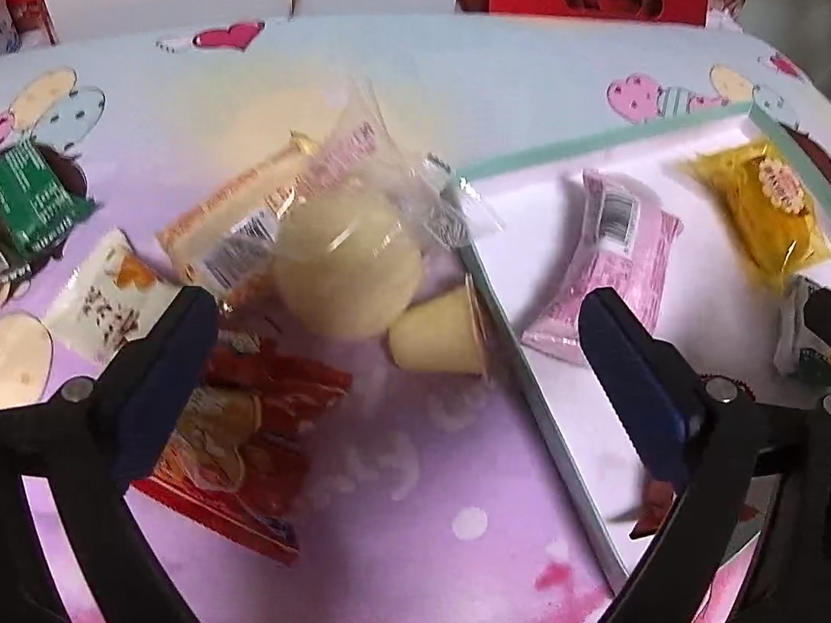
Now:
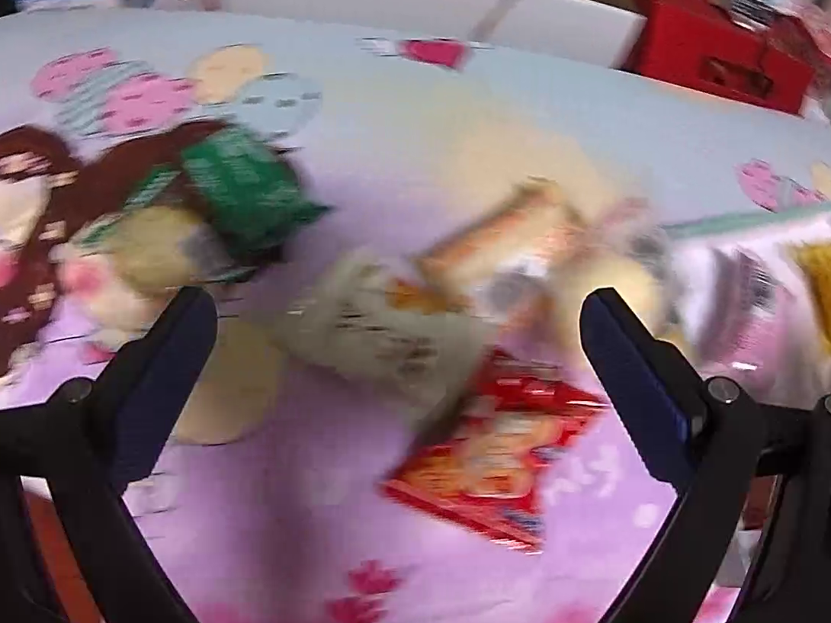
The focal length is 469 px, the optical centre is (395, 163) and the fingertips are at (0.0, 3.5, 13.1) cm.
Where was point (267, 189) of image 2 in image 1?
[39, 193]
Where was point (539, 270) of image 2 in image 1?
[270, 226]
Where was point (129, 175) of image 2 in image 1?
out of view
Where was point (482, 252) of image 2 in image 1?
[207, 217]
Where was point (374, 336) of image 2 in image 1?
[101, 314]
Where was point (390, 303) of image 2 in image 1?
[117, 282]
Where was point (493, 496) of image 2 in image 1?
[217, 489]
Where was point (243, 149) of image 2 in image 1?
[25, 162]
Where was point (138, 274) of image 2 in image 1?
out of view
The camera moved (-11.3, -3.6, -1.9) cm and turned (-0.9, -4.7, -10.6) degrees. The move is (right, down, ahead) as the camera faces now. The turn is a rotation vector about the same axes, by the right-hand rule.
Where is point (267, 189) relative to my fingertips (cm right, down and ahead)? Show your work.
Same point in image 1: (39, 193)
Lens distortion: too large to triangulate
Depth ≈ 23.8 cm
Right of the camera = (x − centre x) × depth / focal length = (267 − 395) × 23.8 / 469 = -6.5 cm
Down from the camera = (y − centre y) × depth / focal length = (189 − 163) × 23.8 / 469 = 1.3 cm
From the fingertips = (right, down, depth) − fingertips = (-6.5, 1.3, 23.8) − (0.0, 3.5, 13.1) = (-6.5, -2.2, 10.7) cm
Would closing now pinch that exact spot? no
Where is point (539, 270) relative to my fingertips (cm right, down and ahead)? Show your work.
Same point in image 1: (270, 226)
Lens distortion: small
With the camera's turn undone = (270, 226) rotated by (0.9, 4.7, 10.6) degrees = (302, 197)
Shift in x = 302 − 539 = -237 px
Pixels from centre = 302 − 395 = -93 px
Depth = (focal length × move right − pixels from centre × move ahead) / shift = (469 × (-11.3) − (-93) × (-1.9)) / (-237) = (-5299.7 − 176.7) / (-237) = -5476.4 / (-237) = 23.1 cm
Right of the camera ≈ 7.5 cm
Down from the camera ≈ 5.5 cm
From the fingertips = (right, down, depth) − fingertips = (7.5, 5.5, 23.1) − (0.0, 3.5, 13.1) = (7.5, 2.0, 10.0) cm
Would closing now pinch that exact spot? no
